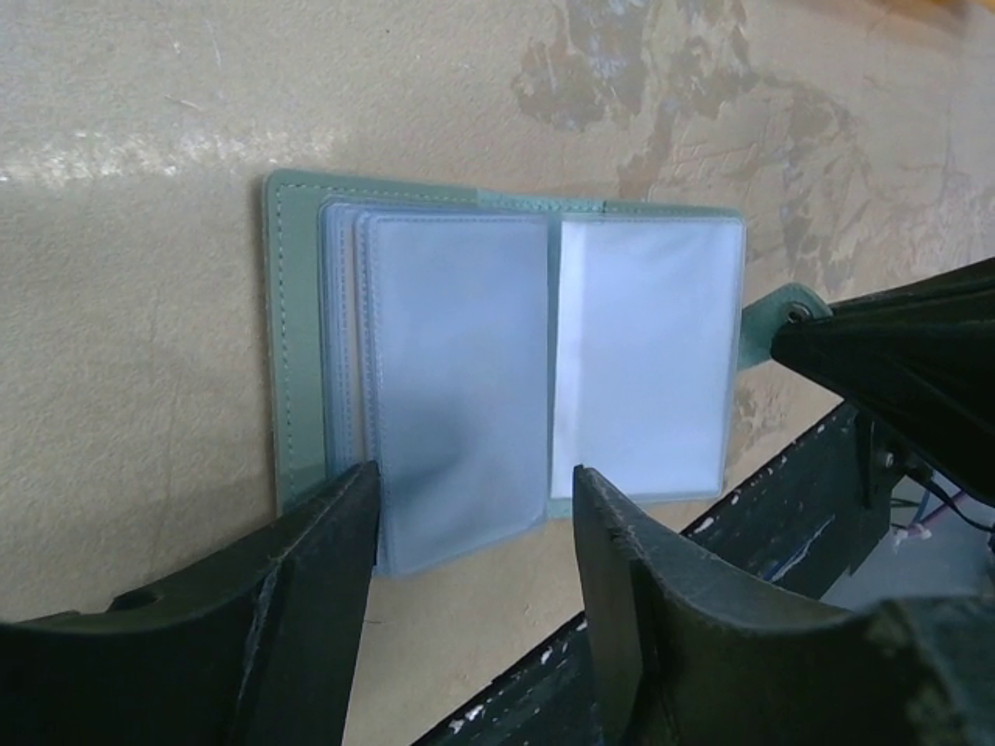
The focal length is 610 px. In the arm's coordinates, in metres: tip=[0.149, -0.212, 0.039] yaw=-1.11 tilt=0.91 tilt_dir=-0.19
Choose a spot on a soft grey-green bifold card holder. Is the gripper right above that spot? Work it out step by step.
Soft grey-green bifold card holder: at (485, 342)
Spot straight below the gripper: (440, 463)
Gap right in the image ≈ 0.013 m
Gap up in the image ≈ 0.031 m
Image right, in the arm's axes = (cos(yaw), sin(yaw)) = (cos(-1.11), sin(-1.11)) = (0.445, -0.896)
Image up, in the arm's axes = (-sin(yaw), cos(yaw)) = (0.896, 0.445)
Move = gap right × image right + gap up × image up = 0.013 × (0.445, -0.896) + 0.031 × (0.896, 0.445) = (0.034, 0.002) m
New position = tip + move = (0.149, -0.212) + (0.034, 0.002) = (0.183, -0.210) m
Distance to move = √(0.034² + 0.002²) = 0.034 m
Lined up (within 0.02 m)? 0.034 ≥ 0.02, so no
